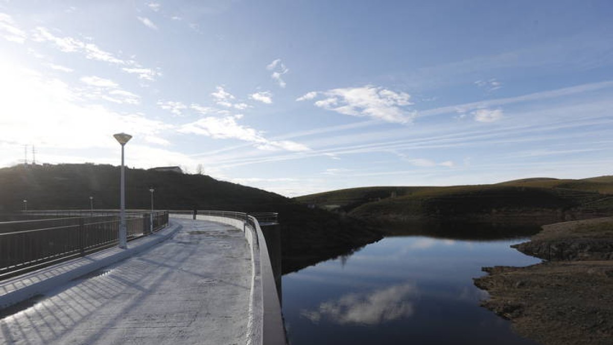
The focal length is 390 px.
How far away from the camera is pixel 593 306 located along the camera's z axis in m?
20.0

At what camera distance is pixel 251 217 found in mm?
23625

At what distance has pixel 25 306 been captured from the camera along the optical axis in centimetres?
783

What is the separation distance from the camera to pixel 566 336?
58.7ft

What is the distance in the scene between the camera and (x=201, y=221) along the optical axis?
40.9m

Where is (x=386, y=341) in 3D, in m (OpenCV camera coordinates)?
(4.25, 8.98, 20.72)

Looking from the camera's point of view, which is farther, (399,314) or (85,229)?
(399,314)

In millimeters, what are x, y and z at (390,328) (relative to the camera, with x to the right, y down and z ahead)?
(4847, 9042, 22641)

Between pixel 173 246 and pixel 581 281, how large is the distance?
25.3 m

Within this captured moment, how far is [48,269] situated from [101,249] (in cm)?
430

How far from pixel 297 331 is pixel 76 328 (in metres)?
17.6

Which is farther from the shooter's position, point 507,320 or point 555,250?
point 555,250

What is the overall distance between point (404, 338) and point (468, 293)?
34.1 feet

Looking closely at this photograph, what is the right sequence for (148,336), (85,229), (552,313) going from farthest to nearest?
(552,313)
(85,229)
(148,336)

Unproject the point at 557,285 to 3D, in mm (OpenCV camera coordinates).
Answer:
(16169, 7270, 25125)

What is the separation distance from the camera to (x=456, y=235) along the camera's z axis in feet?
224

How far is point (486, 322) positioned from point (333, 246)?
3832 centimetres

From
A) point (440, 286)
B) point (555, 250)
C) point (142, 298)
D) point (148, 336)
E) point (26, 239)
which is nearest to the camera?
point (148, 336)

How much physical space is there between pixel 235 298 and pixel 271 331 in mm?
4732

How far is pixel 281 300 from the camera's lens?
83.3 feet

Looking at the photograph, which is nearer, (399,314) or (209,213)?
(399,314)

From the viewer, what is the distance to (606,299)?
68.9 feet

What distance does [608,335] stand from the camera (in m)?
17.2
